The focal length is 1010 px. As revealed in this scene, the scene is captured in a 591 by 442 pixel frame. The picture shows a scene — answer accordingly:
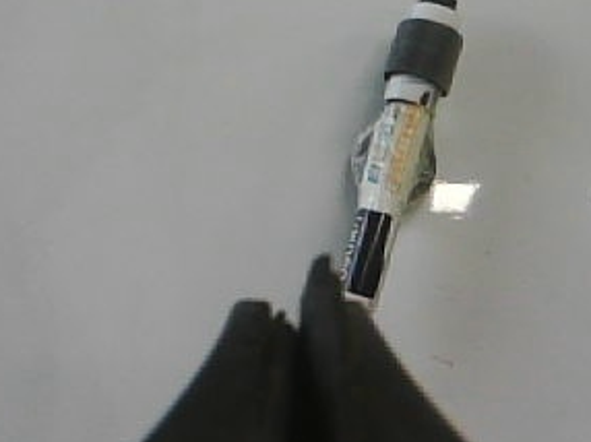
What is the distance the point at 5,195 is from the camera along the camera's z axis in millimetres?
376

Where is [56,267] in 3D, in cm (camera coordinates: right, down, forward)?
(-8.7, 1.7, 37.2)

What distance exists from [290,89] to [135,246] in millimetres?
81

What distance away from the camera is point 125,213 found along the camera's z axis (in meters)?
0.373

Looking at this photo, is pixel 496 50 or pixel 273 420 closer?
pixel 273 420

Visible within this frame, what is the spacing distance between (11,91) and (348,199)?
0.133 meters

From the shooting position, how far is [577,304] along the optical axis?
1.189 feet

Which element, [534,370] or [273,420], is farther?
[534,370]

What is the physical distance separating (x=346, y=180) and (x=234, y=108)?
0.163 feet

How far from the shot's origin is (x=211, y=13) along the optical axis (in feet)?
1.247

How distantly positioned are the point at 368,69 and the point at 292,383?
0.884ft

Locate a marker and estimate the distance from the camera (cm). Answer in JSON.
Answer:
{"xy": [395, 151], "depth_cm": 35.1}

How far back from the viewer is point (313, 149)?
37.3cm

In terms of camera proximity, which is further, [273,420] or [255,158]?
[255,158]

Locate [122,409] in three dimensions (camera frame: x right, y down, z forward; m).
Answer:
(-0.061, 0.066, 0.366)

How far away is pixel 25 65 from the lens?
1.248ft

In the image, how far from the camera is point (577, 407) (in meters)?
0.358

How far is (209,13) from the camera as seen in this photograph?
38.0 centimetres
